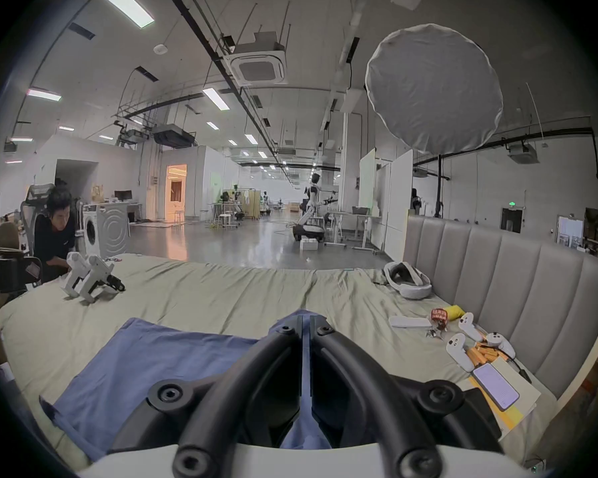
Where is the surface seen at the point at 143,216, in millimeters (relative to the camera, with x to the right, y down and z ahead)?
(-5820, -862, 5559)

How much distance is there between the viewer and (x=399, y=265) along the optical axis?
0.875 m

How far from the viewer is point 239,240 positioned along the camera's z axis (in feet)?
13.408

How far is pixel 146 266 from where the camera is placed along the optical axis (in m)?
0.839

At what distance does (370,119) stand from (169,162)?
760.4 cm

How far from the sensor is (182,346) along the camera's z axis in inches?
14.76

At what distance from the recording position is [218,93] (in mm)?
3332

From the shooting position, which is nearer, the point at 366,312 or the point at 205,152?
the point at 366,312

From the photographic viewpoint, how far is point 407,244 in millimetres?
990

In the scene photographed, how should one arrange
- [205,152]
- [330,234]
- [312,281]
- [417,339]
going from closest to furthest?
1. [417,339]
2. [312,281]
3. [330,234]
4. [205,152]

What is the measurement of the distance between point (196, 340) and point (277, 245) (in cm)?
349.9

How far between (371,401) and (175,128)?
7.379 m

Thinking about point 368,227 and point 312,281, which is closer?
point 312,281

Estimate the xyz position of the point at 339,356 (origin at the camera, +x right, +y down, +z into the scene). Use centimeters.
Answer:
(1.6, 4.7, 6.6)

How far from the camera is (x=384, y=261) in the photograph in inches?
118.72

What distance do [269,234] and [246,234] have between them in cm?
59.4

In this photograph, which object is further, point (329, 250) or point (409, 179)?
point (329, 250)

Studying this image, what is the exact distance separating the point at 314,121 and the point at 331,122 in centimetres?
66.3

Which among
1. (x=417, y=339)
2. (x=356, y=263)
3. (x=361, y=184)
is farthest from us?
(x=361, y=184)

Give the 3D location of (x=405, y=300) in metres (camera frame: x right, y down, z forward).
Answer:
(0.440, 0.257, 0.683)

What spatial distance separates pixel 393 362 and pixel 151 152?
8534 millimetres

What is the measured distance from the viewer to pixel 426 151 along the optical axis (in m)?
0.949

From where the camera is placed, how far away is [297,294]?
29.23 inches
